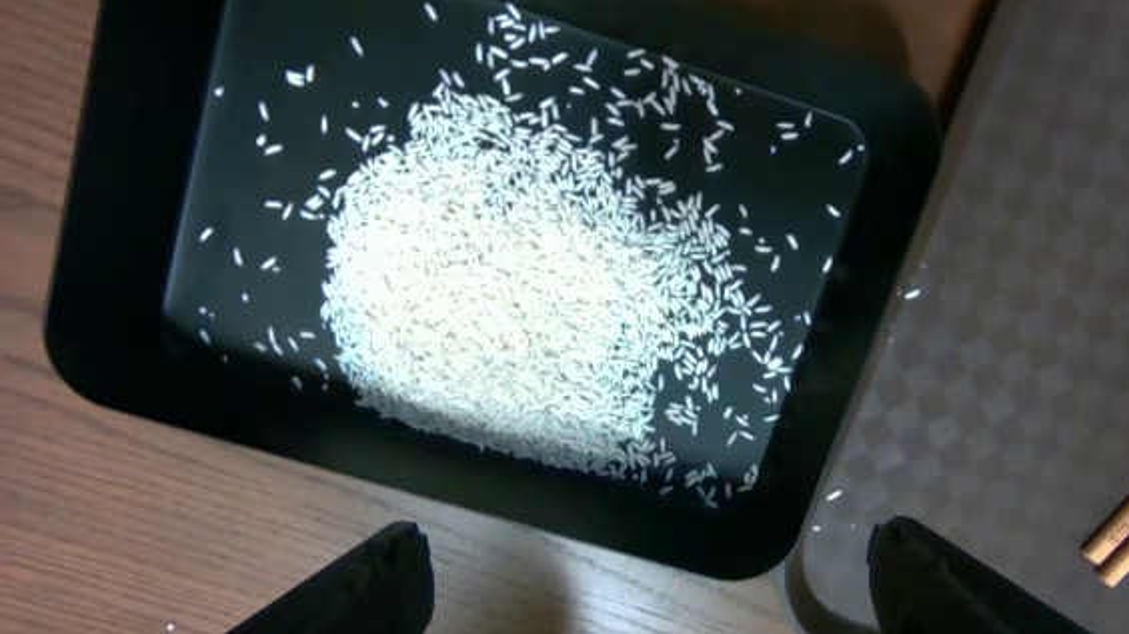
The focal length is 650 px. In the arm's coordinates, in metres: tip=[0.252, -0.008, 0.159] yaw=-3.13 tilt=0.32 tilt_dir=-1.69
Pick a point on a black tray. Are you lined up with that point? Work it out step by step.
Black tray: pixel (131, 361)
Going straight down, the gripper lands at: (625, 352)
Error right in the picture ≈ -0.185 m
Error up in the picture ≈ -0.001 m
Picture right, in the arm's axes = (cos(yaw), sin(yaw)) = (cos(-3.13), sin(-3.13)) = (-1.000, -0.012)
Picture up, in the arm's axes = (-sin(yaw), cos(yaw)) = (0.012, -1.000)
Move = error right * picture right + error up * picture up = -0.185 * (-1.000, -0.012) + (-0.001) * (0.012, -1.000) = (0.185, 0.003) m
New position = tip + move = (0.252, -0.008) + (0.185, 0.003) = (0.437, -0.005) m
Length of the move = sqrt(0.185^2 + 0.003^2) = 0.185 m
Lined up (within 0.02 m)? 0.185 >= 0.02, so no
